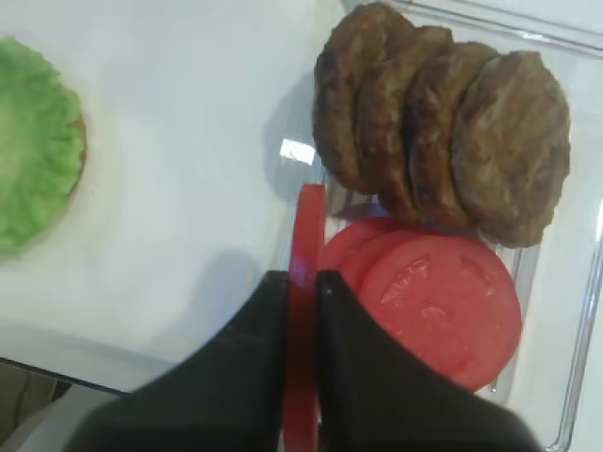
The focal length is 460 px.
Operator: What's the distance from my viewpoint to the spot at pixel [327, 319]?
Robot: about 4 in
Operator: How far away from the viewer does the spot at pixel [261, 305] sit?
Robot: about 4 in
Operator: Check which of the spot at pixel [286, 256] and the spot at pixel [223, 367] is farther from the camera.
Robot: the spot at pixel [286, 256]
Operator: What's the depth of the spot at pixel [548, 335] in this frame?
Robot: about 10 in
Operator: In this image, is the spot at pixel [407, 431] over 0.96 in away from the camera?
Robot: yep
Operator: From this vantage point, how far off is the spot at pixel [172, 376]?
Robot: about 3 in
